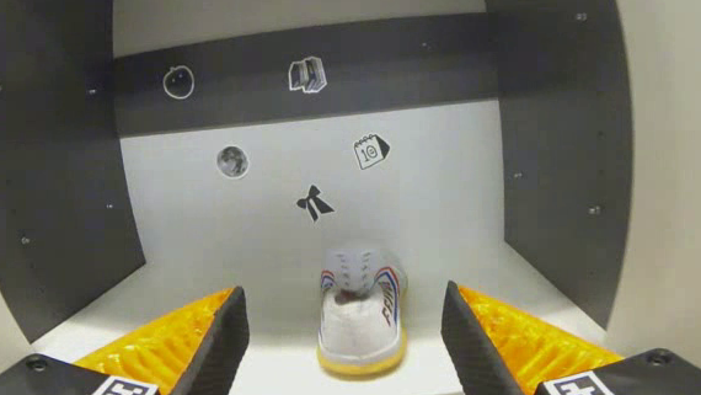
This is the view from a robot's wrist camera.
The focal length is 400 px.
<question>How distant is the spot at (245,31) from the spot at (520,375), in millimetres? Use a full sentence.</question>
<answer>The segment joining the spot at (520,375) and the spot at (245,31) has a length of 465 millimetres.</answer>
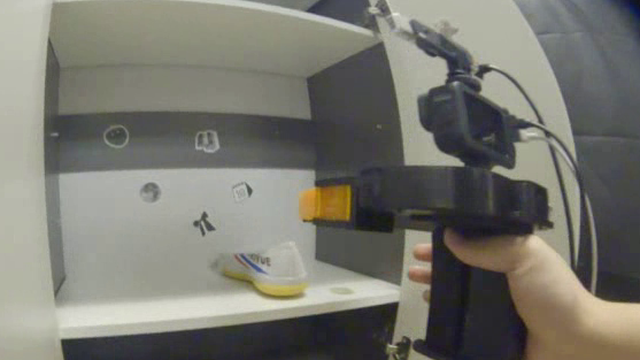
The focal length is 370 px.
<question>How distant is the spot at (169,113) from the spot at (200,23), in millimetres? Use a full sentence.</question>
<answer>The segment joining the spot at (200,23) and the spot at (169,113) has a length of 184 millimetres.</answer>
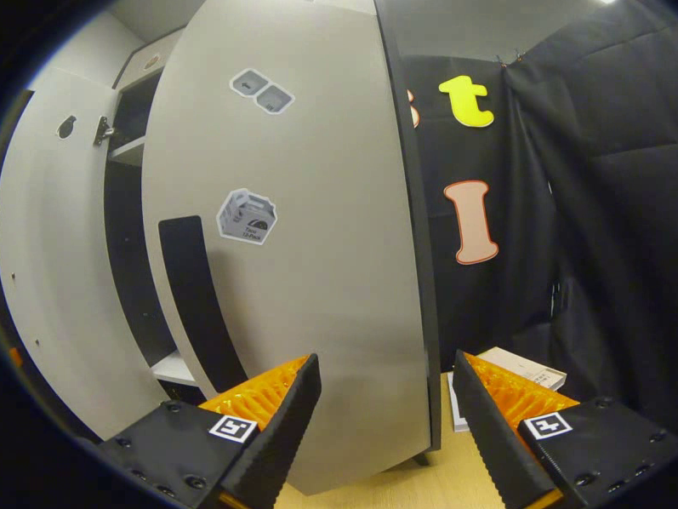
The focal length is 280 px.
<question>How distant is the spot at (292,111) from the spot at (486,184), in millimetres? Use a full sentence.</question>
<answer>The segment joining the spot at (486,184) and the spot at (292,111) has a length of 755 millimetres.</answer>
